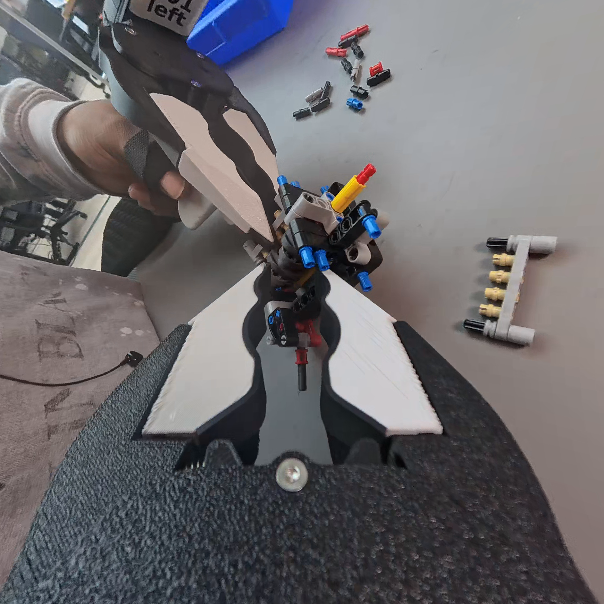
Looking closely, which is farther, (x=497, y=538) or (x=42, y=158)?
(x=42, y=158)

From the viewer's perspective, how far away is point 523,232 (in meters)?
0.13

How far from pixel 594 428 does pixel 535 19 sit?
0.20 meters

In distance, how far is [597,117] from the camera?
4.83 inches

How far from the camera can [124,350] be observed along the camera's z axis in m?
0.24

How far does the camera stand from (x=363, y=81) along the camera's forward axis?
207 mm

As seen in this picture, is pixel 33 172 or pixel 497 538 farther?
pixel 33 172

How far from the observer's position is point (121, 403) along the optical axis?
68 millimetres

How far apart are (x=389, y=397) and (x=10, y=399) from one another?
9.21 inches

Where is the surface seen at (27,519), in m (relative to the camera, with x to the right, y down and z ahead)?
(-0.150, 0.118, 0.152)

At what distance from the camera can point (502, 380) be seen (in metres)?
0.12

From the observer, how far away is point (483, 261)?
0.446ft

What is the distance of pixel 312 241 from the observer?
124mm

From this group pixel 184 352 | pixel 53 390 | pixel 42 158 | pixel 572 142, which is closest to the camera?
pixel 184 352

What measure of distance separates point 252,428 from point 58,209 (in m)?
4.57

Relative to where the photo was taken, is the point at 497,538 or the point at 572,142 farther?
the point at 572,142

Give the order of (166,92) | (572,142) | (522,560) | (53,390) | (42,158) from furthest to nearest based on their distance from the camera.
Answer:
(42,158)
(53,390)
(166,92)
(572,142)
(522,560)

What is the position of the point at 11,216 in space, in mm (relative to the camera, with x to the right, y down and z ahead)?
(-2939, -866, 2729)

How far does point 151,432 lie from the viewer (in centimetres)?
6.3

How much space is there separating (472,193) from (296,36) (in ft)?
0.86

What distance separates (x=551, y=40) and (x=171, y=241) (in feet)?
1.12

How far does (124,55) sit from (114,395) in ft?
0.59

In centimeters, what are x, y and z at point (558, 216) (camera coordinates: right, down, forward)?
(11.1, -3.7, 12.4)
